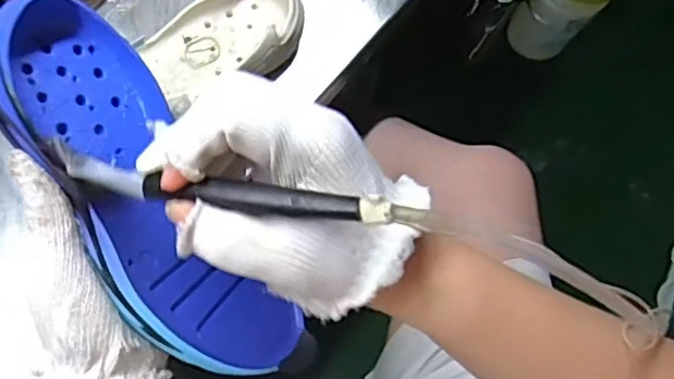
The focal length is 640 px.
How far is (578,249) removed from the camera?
143.5 centimetres

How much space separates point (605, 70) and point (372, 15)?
729 millimetres

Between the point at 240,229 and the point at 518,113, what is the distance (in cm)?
119.4

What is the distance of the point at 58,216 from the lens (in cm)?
29.4

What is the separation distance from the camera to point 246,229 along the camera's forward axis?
26.5 centimetres

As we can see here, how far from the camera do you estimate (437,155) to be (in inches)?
25.87

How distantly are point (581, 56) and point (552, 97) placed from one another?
0.11 meters

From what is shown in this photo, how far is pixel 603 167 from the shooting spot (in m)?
1.30

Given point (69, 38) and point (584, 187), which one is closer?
point (69, 38)

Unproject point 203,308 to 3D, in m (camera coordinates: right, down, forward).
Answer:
(-0.073, 0.064, 0.341)

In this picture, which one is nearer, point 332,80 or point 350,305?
point 350,305

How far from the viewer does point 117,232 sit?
31.5 centimetres

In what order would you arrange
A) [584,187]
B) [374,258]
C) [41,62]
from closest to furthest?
1. [374,258]
2. [41,62]
3. [584,187]

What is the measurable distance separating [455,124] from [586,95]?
0.28 metres

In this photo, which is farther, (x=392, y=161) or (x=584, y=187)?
(x=584, y=187)

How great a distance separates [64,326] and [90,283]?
0.075ft

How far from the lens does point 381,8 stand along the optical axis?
0.60 metres

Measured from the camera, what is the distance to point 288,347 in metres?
0.36

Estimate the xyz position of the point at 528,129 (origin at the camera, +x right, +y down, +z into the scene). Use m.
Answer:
(0.381, -0.128, 1.385)

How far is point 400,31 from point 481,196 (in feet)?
2.68

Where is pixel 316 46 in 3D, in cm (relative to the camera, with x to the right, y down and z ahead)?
(-2.0, -13.1, 58.0)

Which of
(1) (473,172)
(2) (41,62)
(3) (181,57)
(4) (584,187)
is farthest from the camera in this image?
(4) (584,187)

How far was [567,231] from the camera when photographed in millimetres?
1433
